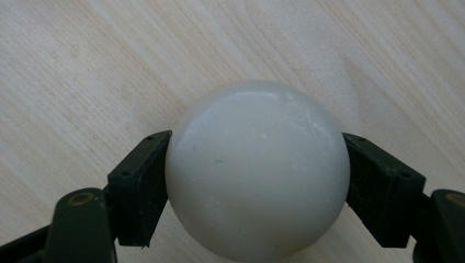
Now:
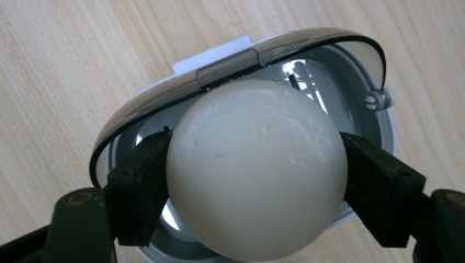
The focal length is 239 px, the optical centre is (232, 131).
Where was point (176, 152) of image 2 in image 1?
moved
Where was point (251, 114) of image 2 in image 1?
moved
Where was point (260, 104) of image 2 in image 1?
moved
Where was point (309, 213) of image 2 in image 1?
moved
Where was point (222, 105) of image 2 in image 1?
moved
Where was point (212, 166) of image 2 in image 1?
moved
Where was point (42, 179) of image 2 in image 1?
out of view
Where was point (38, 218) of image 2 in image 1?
out of view
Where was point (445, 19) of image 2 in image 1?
out of view
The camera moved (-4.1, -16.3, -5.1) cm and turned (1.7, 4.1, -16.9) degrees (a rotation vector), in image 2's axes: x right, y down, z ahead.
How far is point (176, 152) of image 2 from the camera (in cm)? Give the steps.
In image 1: it moved, so can't triangulate
Depth by eye ≈ 8.0 cm
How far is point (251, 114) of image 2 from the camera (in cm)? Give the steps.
In image 1: it moved, so can't triangulate
Depth by eye ≈ 7.6 cm
